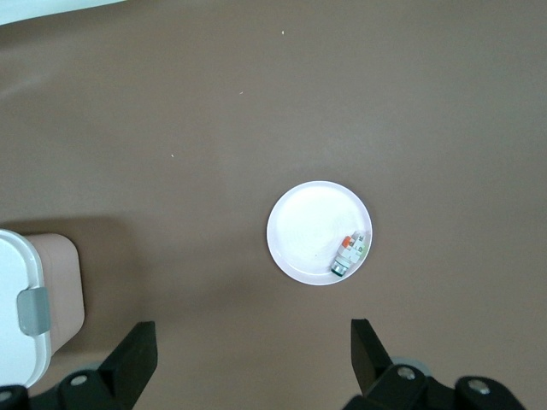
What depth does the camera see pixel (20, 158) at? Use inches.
24

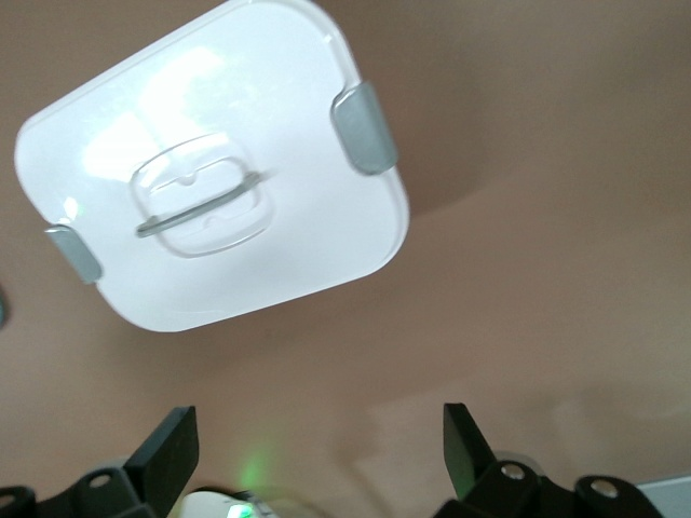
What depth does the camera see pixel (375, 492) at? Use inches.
31

